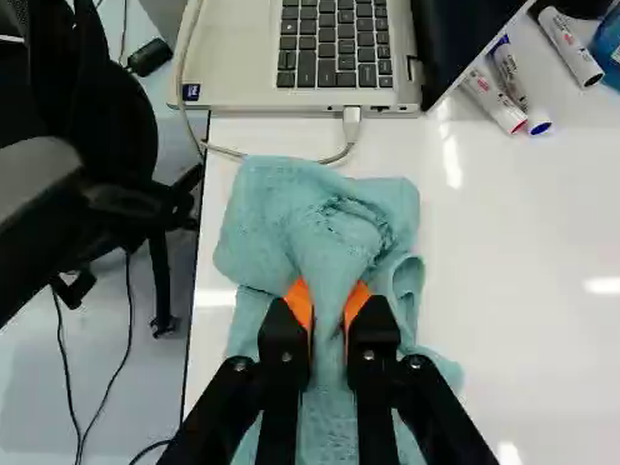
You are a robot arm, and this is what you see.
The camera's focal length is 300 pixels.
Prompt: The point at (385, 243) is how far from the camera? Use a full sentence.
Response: Looking through the camera, the point at (385, 243) is about 16.4 cm away.

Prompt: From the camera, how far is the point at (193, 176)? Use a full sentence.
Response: The camera's distance to the point at (193, 176) comes out to 98.5 cm.

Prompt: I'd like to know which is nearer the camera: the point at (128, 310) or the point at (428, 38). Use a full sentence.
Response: Checking the point at (128, 310) against the point at (428, 38), the one with less depth is the point at (428, 38).

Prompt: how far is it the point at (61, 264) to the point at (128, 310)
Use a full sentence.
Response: From the point at (61, 264) to the point at (128, 310) it is 53.3 cm.

